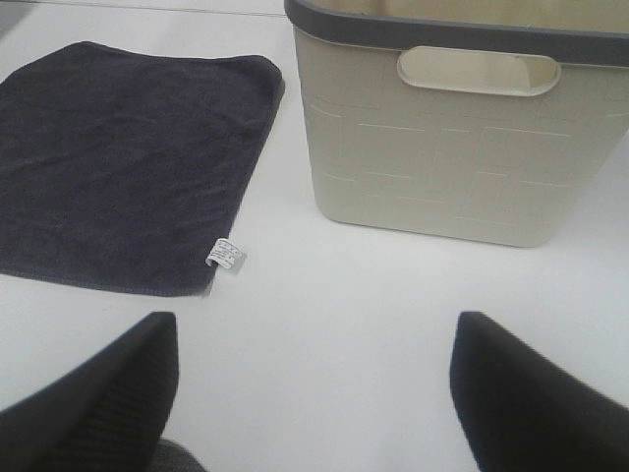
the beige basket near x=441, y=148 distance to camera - 339 mm
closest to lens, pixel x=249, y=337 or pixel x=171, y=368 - Pixel x=171, y=368
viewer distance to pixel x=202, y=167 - 481 mm
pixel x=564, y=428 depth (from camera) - 73 mm
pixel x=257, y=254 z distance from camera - 415 mm
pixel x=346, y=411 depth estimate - 329 mm
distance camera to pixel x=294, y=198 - 455 mm
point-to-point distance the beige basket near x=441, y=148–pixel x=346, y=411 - 189 mm
